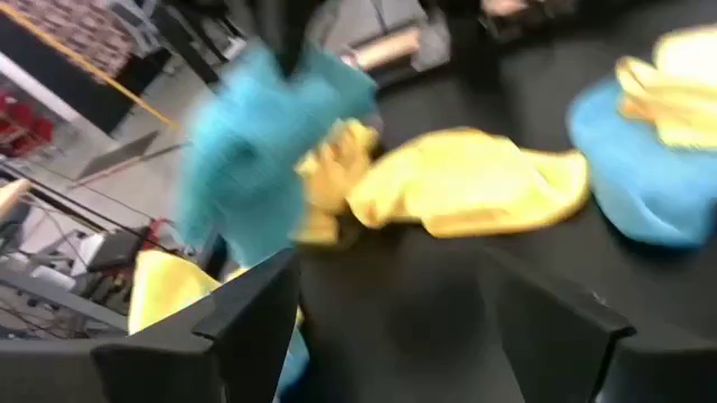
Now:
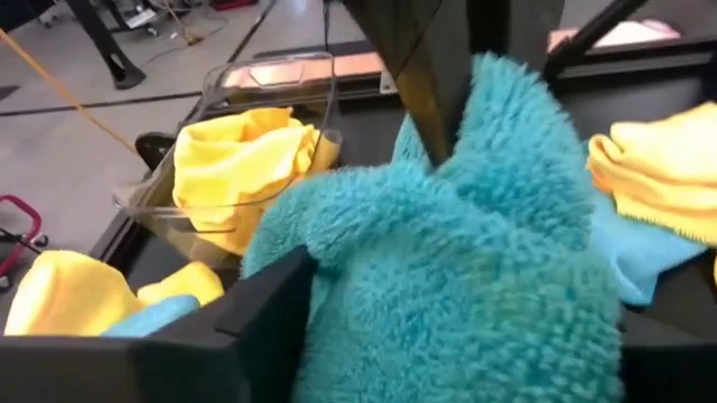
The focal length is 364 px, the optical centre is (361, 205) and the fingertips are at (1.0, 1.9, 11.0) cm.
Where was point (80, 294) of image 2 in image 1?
[165, 283]
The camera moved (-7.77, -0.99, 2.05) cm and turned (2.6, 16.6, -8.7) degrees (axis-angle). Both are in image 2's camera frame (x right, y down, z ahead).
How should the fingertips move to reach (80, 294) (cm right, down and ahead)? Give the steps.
Match in image 1: (165, 283)
Lens distortion: small
Corrected for the turn = (165, 283) rotated by (-2.6, -16.6, 8.7) degrees = (-20, 274)
Parallax in x = -20 − 80 = -100 px
Pixels from centre = -20 − 361 = -381 px
Depth = (focal length × move right − pixels from centre × move ahead) / parallax = (364 × (-7.77) − (-381) × 2.05) / (-100) = (-2828.28 − (-781.05)) / (-100) = -2047.23 / (-100) = 20.5 cm
Right of the camera ≈ -16.1 cm
Down from the camera ≈ 5.1 cm
Offset = (right, down, depth) − fingertips = (-16.1, 5.1, 20.5) − (1.0, 1.9, 11.0) = (-17.1, 3.2, 9.5) cm
If I closed now, would that point be between the fingertips? no
